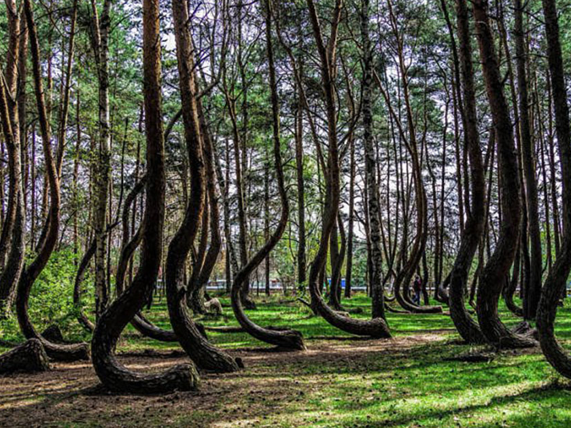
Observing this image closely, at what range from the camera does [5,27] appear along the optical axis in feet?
54.1

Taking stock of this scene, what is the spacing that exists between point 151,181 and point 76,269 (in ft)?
23.4

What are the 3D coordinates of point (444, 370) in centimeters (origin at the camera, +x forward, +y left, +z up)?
(755, -239, -236)

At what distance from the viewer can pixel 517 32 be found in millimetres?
10466

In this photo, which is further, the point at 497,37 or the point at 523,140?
the point at 497,37

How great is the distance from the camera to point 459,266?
31.5ft

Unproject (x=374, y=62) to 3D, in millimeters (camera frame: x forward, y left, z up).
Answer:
(21374, -3806, 6429)

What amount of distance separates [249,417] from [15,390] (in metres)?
3.52

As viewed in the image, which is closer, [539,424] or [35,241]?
[539,424]

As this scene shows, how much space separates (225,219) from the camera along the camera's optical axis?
2087cm

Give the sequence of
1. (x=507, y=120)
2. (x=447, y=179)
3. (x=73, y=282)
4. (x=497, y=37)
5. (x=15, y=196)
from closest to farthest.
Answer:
(x=507, y=120) → (x=15, y=196) → (x=73, y=282) → (x=497, y=37) → (x=447, y=179)

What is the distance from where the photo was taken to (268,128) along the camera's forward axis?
871 inches

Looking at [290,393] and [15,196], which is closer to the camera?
[290,393]

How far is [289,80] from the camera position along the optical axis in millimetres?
20798

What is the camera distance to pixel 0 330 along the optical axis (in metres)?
11.6

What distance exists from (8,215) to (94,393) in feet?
15.3

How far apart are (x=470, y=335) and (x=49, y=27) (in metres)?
15.4

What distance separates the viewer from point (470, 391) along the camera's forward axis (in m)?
6.08

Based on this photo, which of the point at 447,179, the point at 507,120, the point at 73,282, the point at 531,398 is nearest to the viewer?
the point at 531,398

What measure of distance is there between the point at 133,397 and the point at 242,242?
11.1m

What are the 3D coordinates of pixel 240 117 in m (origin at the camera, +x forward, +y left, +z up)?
(24.01, 2.14, 4.60)

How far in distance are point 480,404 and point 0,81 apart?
887cm

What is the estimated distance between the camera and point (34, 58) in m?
8.53
